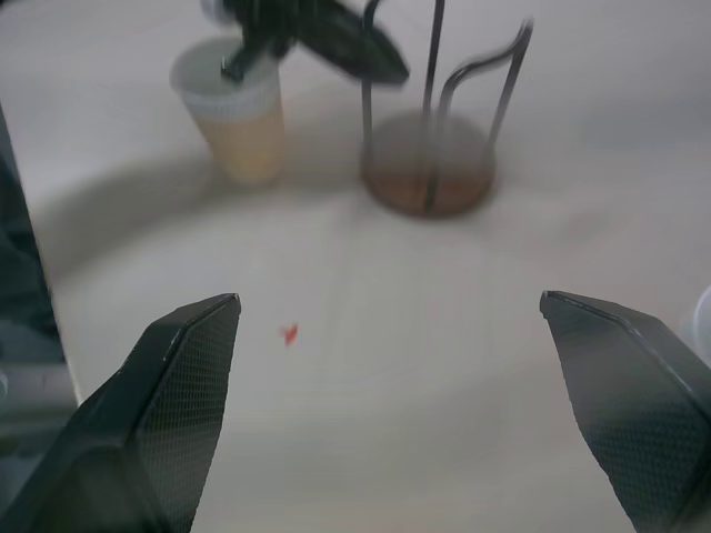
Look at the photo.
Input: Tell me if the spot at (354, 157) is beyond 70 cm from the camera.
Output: no
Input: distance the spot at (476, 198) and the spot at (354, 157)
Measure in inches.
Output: 4.0 in
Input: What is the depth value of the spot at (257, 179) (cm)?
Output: 34.6 cm
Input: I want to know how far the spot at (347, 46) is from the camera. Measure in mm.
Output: 250 mm
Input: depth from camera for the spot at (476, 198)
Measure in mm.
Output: 328 mm
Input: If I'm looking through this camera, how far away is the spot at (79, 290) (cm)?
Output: 30.7 cm
